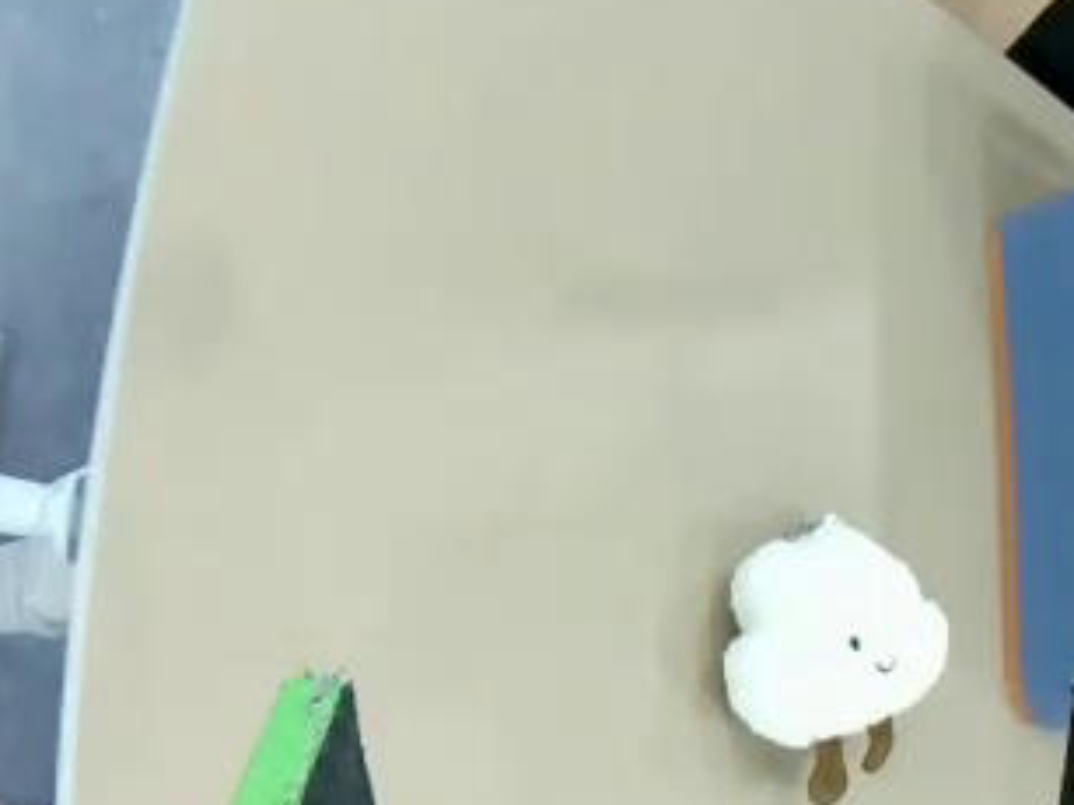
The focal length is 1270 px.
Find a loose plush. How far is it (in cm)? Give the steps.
Pixel: (834, 621)
Edge pixels: (786, 538), (866, 732)
Apparent size = sqrt((866 - 786)^2 + (732 - 538)^2) = 210 px
Actual size ≈ 7.2 cm
Depth = focal length * actual size / apparent size = 1270 * 7.2 / 210 = 43.5 cm
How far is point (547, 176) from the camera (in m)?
0.406
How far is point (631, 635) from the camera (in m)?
0.393
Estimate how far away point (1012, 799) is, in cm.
53.1
